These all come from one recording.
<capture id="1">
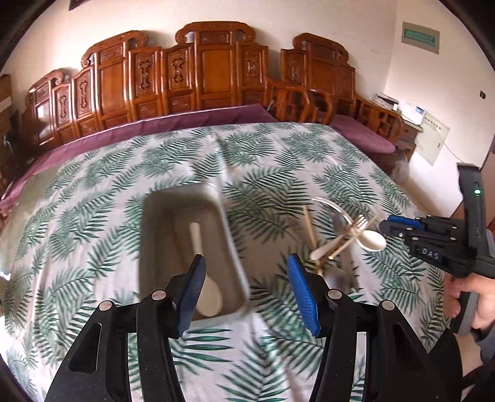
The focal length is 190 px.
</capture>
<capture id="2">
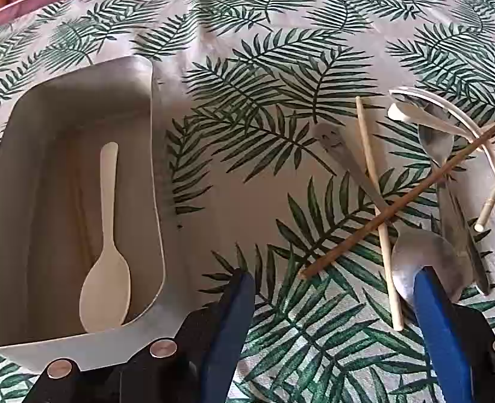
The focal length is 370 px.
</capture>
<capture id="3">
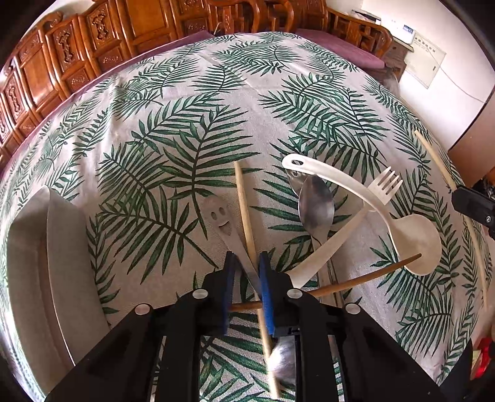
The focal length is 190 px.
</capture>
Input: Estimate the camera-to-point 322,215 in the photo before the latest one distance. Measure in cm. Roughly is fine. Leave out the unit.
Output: 23
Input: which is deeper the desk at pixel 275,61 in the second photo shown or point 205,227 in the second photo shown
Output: desk at pixel 275,61 in the second photo shown
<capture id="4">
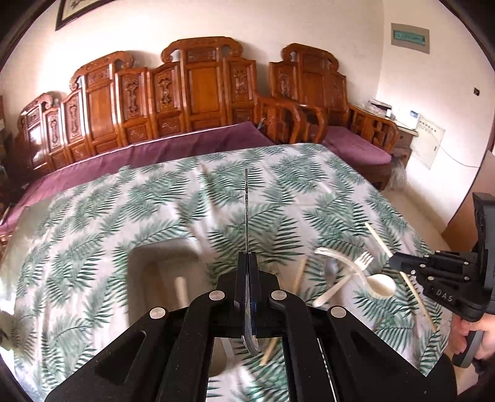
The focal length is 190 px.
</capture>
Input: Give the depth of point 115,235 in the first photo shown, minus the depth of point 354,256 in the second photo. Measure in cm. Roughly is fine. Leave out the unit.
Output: 7
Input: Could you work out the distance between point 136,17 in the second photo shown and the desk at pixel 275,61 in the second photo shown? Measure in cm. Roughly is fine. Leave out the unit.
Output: 23
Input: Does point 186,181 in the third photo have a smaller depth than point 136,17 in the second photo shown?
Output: yes
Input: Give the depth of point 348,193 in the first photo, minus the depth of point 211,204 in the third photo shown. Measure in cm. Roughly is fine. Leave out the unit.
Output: 25
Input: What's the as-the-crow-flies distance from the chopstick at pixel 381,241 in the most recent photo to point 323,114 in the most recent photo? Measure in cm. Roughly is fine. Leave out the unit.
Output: 63
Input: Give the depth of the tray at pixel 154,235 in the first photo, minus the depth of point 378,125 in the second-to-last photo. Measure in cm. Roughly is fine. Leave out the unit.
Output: 8
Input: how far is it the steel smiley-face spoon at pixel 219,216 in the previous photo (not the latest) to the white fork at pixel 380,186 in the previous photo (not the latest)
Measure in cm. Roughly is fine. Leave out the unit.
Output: 15
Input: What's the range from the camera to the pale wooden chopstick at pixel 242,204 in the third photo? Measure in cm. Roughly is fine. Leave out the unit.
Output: 15
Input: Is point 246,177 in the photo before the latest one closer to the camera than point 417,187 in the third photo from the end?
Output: yes
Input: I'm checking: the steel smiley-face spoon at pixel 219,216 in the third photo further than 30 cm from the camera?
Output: no
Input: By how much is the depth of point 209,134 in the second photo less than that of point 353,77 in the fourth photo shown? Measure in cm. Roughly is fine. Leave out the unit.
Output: 91
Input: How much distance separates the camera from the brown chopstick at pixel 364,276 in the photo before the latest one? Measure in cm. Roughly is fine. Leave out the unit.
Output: 12
